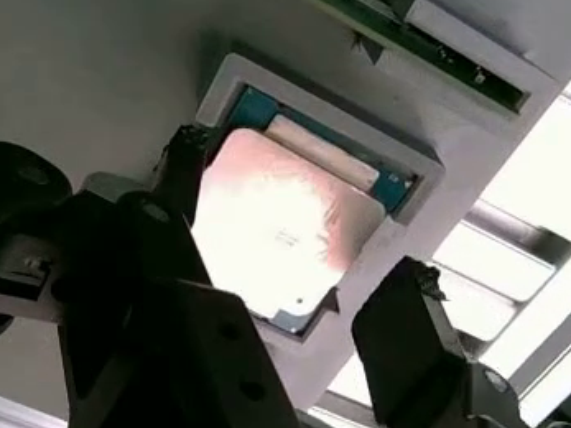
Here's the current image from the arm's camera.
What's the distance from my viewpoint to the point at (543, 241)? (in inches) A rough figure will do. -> 8 in
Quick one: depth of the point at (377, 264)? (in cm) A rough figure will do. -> 18 cm
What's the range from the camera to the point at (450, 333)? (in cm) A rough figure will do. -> 13 cm
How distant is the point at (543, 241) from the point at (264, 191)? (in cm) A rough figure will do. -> 9 cm
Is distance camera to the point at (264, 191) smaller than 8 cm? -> Nope
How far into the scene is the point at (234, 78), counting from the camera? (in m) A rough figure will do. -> 0.14 m
